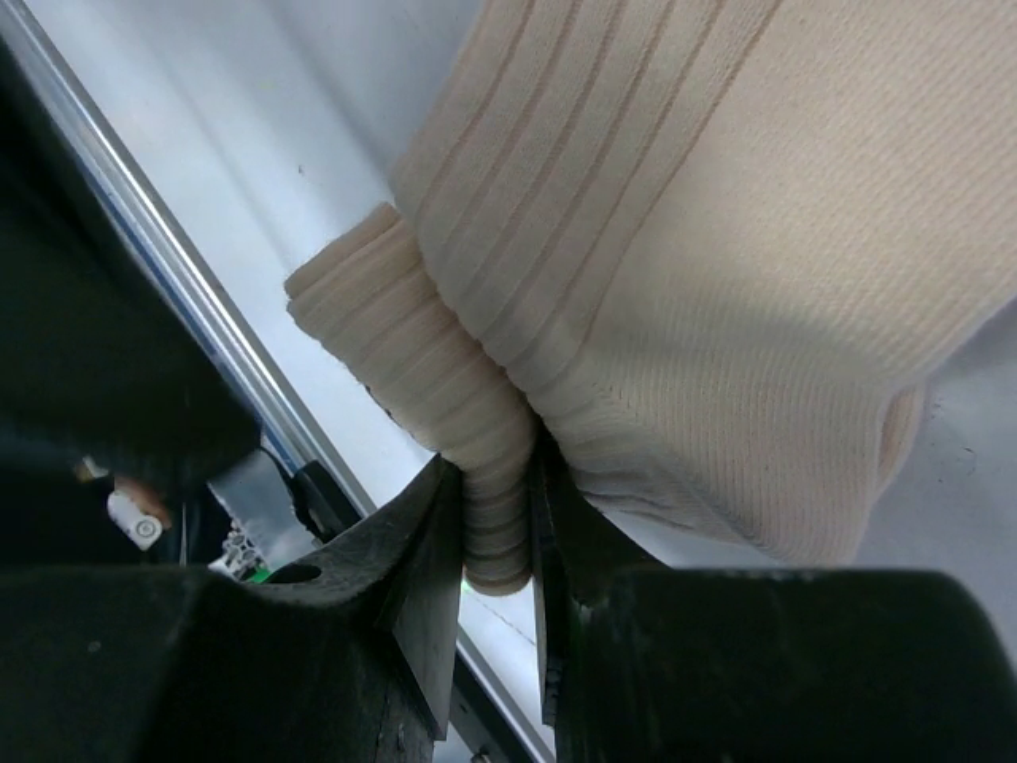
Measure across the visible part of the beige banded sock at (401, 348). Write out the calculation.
True span ≈ 7.3 cm
Opposite edges: (331, 243), (527, 536)
Span in pixels = √((527 − 331)² + (536 − 243)²) = 353 px
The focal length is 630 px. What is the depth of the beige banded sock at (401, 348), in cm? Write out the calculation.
Depth = focal length × true span / span in pixels = 630 × 7.3 / 353 = 13.0 cm
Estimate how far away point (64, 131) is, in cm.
35.3
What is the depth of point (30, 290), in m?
0.07
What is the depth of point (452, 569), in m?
0.12
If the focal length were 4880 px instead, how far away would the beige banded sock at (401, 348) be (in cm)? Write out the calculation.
Depth = focal length × true span / span in pixels = 4880 × 7.3 / 353 = 100.9 cm
